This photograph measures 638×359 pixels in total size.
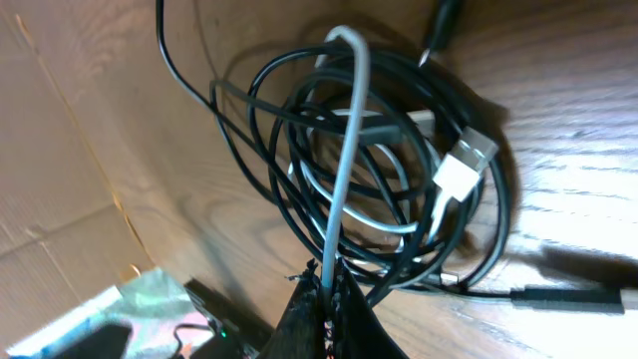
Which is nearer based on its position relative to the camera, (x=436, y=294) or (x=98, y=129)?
(x=436, y=294)

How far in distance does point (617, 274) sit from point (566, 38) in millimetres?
83

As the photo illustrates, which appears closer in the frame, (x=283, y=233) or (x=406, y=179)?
(x=406, y=179)

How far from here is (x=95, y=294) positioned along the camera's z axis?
0.804m

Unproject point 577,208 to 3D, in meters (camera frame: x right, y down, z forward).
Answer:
(0.091, 0.011, 0.112)

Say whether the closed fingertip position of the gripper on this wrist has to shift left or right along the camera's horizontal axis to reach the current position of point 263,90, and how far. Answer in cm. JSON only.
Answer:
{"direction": "left", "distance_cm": 3.3}

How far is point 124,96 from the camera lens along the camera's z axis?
42.0cm

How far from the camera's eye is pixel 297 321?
68 millimetres

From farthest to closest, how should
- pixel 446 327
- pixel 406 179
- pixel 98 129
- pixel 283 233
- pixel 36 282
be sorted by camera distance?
pixel 36 282
pixel 98 129
pixel 283 233
pixel 446 327
pixel 406 179

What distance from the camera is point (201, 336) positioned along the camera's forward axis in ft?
1.691

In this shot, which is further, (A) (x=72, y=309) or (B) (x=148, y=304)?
(B) (x=148, y=304)

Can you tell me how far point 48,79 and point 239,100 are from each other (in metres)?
0.751

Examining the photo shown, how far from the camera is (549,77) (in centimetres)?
10.1

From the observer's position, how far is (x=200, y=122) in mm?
291

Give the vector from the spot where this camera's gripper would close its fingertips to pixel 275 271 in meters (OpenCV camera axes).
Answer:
(-0.040, 0.058, 0.227)

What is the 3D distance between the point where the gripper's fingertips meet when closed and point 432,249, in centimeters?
7.5

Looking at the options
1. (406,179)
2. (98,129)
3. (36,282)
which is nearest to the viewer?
(406,179)

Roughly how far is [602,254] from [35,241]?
95.5cm

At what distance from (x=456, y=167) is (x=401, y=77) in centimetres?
4.1

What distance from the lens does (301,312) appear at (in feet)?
0.234

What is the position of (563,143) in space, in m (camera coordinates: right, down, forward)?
(0.082, -0.012, 0.106)

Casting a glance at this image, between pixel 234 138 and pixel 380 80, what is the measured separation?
150 millimetres

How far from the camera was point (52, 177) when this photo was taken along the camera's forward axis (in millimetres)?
732

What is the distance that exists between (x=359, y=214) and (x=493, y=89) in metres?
0.089

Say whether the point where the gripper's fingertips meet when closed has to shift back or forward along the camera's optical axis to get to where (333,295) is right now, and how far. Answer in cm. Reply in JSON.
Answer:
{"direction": "back", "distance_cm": 1.7}

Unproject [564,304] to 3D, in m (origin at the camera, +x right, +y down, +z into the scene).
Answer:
(0.096, 0.049, 0.124)

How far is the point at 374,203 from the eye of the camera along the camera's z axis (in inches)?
7.13
